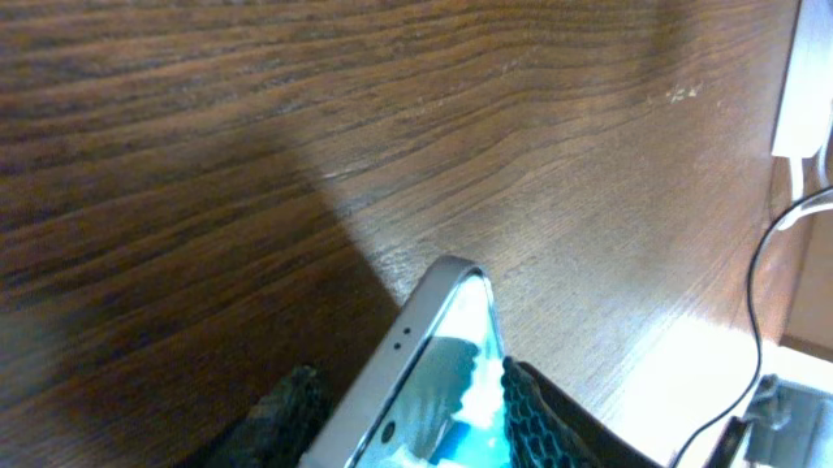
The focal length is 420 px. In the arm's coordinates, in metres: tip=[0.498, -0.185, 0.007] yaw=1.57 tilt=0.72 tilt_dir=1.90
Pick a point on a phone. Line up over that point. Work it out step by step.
Phone: at (418, 416)
Spot straight below the gripper: (413, 383)
Gap right in the image ≈ -0.013 m
Gap up in the image ≈ 0.007 m, ignoring height (the point only appears below the landing spot because of the viewpoint)
Image right, in the arm's axes = (cos(yaw), sin(yaw)) = (cos(1.57), sin(1.57)) = (0.001, 1.000)
Image up, in the arm's axes = (-sin(yaw), cos(yaw)) = (-1.000, 0.001)
Move = gap right * image right + gap up * image up = -0.013 * (0.001, 1.000) + 0.007 * (-1.000, 0.001) = (-0.007, -0.013) m
Target = tip + move = (0.498, -0.185) + (-0.007, -0.013) = (0.491, -0.198) m
Distance to move = sqrt((-0.007)^2 + (-0.013)^2) = 0.015 m
Already lined up (within 0.02 m)? 0.015 < 0.02, so yes
